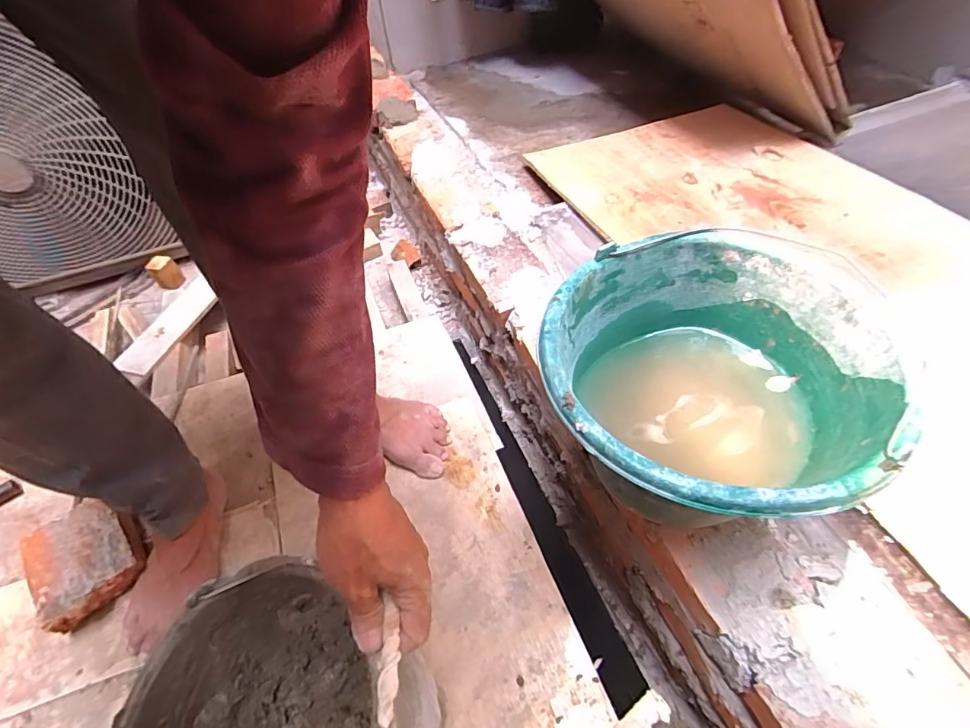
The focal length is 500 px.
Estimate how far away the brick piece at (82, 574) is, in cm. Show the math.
Edge pixels: (30, 595), (140, 524)
Physical size: about 15.7 cm
Apparent size = sqrt((140 - 30)^2 + (595 - 524)^2) = 131 px
Distance = focal length * physical size / apparent size = 500 * 15.7 / 131 = 59.9 cm
